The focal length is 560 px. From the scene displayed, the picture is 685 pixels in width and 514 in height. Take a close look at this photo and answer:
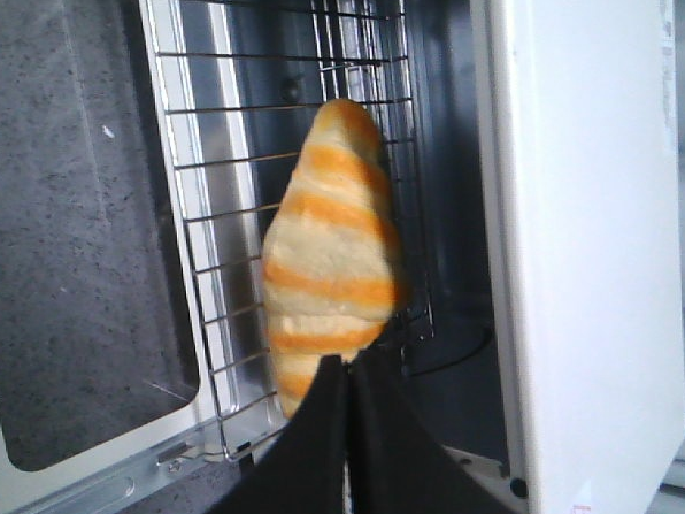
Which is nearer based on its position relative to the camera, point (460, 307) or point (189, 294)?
point (189, 294)

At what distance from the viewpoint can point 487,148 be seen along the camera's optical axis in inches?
7.93

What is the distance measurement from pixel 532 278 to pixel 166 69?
19.2 centimetres

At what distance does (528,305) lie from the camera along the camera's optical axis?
0.653 feet

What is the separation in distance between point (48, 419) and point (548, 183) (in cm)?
24.1

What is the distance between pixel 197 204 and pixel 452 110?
204 millimetres

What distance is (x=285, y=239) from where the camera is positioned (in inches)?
9.67

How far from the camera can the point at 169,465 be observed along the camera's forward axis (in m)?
0.277

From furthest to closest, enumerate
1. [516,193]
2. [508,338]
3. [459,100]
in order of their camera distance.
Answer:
[459,100] → [508,338] → [516,193]

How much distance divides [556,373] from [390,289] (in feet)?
0.261

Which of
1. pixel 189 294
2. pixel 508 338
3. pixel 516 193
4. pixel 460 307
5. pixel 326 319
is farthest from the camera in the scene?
pixel 460 307

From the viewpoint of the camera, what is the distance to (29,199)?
258 mm

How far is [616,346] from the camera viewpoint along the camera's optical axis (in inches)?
10.66

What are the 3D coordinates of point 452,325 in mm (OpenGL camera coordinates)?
(82, -51, -418)

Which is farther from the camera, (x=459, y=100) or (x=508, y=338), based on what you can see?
(x=459, y=100)

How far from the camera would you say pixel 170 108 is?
0.270m

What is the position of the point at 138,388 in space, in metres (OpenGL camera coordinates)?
(-0.107, -0.068, -0.301)

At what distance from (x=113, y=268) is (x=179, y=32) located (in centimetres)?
12.1

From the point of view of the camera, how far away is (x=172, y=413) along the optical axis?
27.9 cm

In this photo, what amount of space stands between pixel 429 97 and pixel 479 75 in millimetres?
208

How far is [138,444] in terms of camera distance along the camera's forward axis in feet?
0.872

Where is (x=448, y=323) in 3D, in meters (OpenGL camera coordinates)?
(0.079, -0.050, -0.418)

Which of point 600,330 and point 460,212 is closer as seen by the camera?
point 600,330
